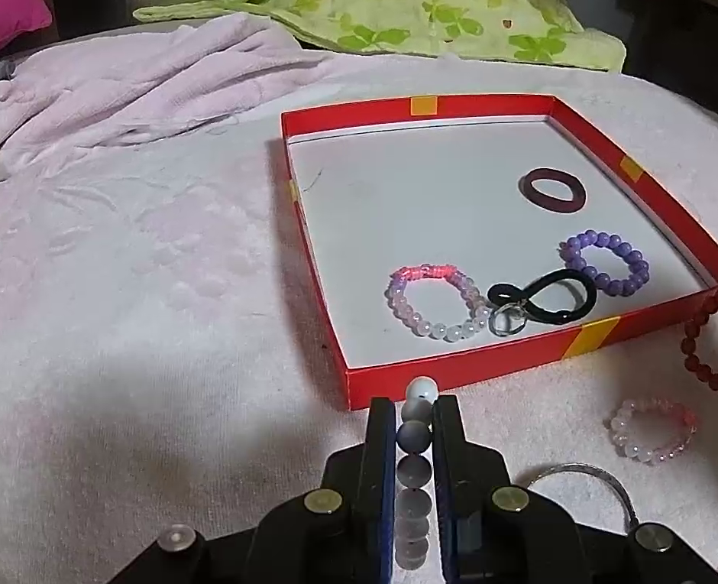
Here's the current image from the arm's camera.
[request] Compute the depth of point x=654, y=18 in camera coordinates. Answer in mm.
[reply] 839 mm
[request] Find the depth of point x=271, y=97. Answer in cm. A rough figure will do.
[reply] 50 cm
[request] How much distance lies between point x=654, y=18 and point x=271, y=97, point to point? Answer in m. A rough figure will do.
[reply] 1.00 m
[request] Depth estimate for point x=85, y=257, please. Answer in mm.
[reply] 289 mm
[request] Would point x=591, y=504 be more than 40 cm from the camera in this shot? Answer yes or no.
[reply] No
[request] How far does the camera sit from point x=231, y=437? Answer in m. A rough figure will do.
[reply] 0.20 m
